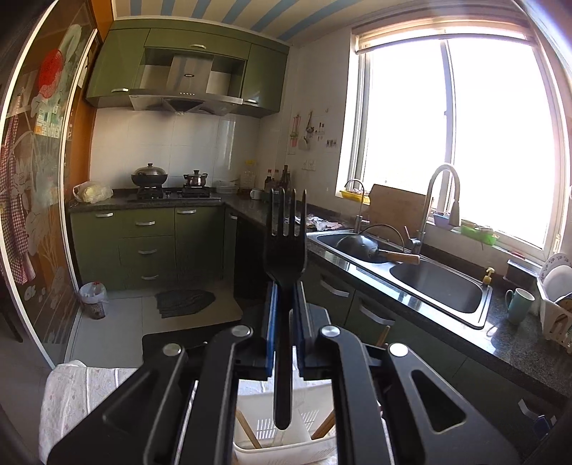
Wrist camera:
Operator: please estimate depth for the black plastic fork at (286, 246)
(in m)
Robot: 0.13 m
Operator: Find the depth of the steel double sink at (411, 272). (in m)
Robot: 0.81 m
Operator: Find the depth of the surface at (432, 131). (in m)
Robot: 0.94 m
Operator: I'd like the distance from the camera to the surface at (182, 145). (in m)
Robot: 1.83 m
